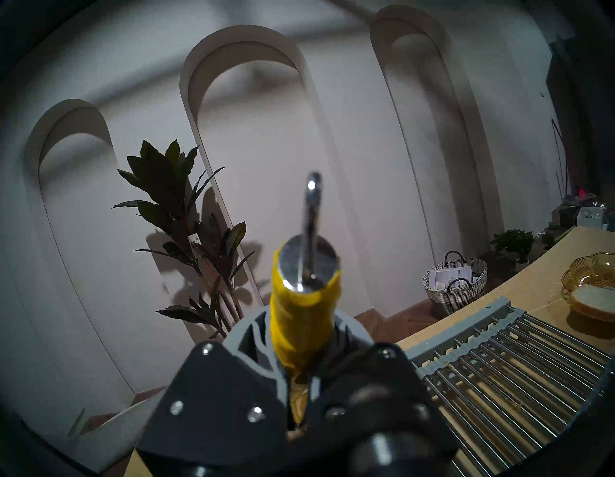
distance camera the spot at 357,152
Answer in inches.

58.6 in

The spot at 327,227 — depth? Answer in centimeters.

170.1 cm

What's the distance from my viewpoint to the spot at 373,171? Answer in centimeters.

152.1 cm

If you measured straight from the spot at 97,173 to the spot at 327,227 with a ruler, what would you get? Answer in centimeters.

164.0 cm

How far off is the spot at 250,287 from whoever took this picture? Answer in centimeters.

147.2 cm

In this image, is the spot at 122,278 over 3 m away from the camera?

no

